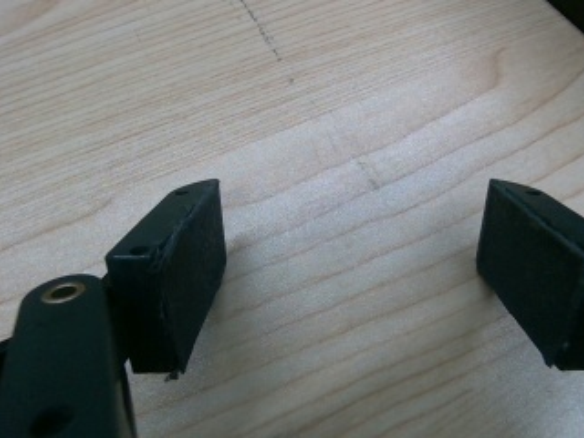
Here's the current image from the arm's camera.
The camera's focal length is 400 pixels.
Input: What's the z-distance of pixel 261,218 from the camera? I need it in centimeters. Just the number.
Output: 11.0
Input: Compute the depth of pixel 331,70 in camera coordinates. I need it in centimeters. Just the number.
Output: 13.2
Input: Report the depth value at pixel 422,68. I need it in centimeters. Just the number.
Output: 13.0
